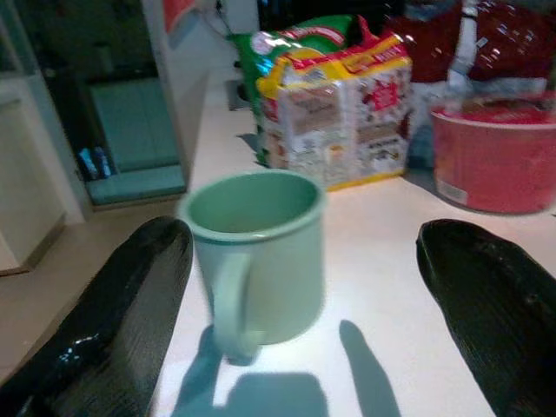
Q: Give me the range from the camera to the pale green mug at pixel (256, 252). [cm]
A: 16.6 centimetres from the camera.
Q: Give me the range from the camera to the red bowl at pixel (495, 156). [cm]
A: 26.8 centimetres from the camera.
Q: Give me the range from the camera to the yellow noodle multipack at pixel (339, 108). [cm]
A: 32.0 centimetres from the camera.
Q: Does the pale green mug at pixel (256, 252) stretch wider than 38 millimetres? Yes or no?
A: yes
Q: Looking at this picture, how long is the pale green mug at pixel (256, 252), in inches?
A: Probably 4.0 inches.
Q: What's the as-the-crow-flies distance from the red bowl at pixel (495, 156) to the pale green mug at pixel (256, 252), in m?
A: Around 0.211 metres.
